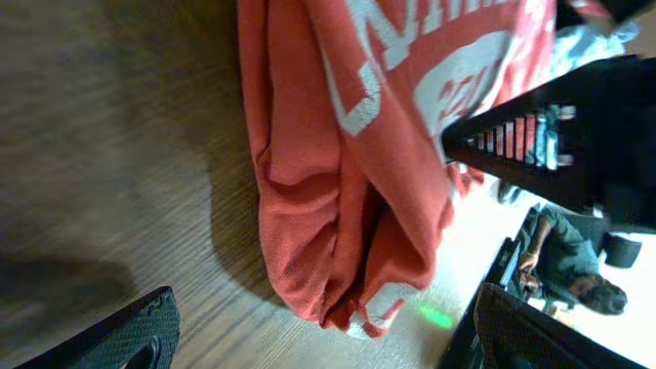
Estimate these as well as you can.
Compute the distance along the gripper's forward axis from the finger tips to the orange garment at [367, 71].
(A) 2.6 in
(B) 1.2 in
(B) 1.2 in
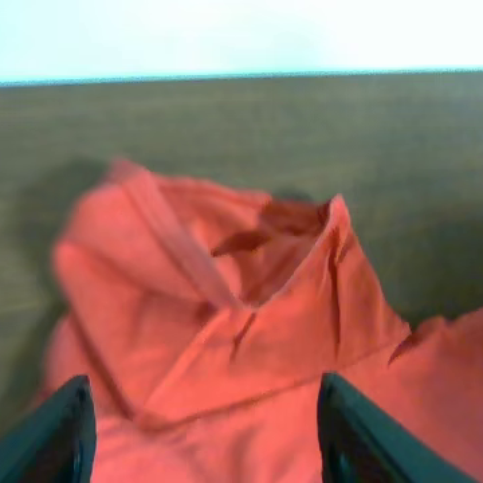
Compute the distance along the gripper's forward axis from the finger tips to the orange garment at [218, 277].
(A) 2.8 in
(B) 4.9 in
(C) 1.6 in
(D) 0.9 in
(B) 4.9 in
